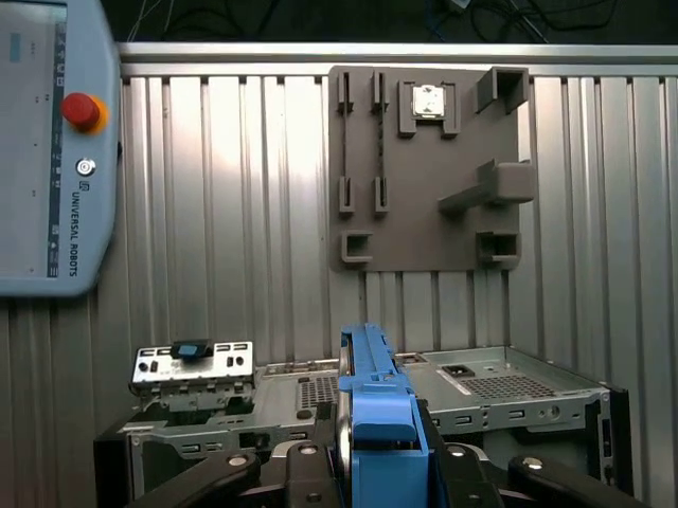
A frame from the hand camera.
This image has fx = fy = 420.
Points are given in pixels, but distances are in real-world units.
> Distance from the point at (465, 62) to the point at (273, 467)?
Somewhere around 47.1 cm.
> Distance from the point at (348, 425) to the point at (639, 418)?
Somewhere around 50.3 cm.
> Distance from the point at (232, 128) to the point at (377, 40)?
Somewhere around 101.4 cm.
> camera to the point at (438, 85) distance pls
About 44.2 cm.
